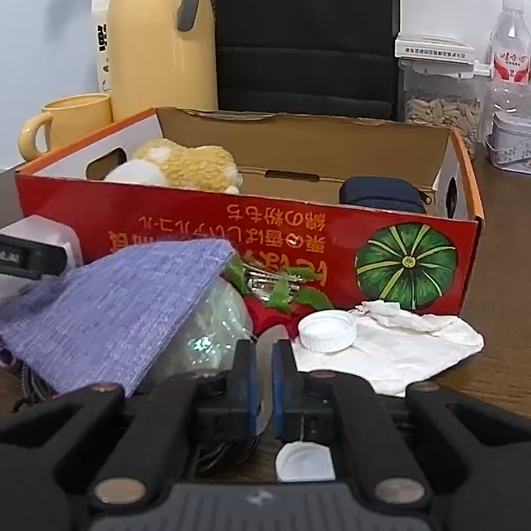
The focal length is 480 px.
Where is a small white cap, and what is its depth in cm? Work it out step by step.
Pixel: (330, 330)
Edge pixels: (298, 331), (356, 331)
Apparent size = 356 - 298 = 58 px
True size ≈ 3.0 cm
Distance from the camera = focal length · true size / apparent size = 480 · 3.0 / 58 = 24.8 cm
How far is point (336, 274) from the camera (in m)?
0.283
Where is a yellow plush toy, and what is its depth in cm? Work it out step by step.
Pixel: (195, 169)
Edge pixels: (130, 157), (240, 173)
Apparent size = √((240 - 130)² + (173 - 157)²) = 111 px
True size ≈ 10.1 cm
Distance from the camera = focal length · true size / apparent size = 480 · 10.1 / 111 = 43.7 cm
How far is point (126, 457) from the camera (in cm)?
6.4
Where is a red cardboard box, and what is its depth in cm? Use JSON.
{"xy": [287, 218], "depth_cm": 27.5}
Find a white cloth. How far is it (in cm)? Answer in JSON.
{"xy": [400, 347], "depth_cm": 23.2}
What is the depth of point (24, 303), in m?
0.259
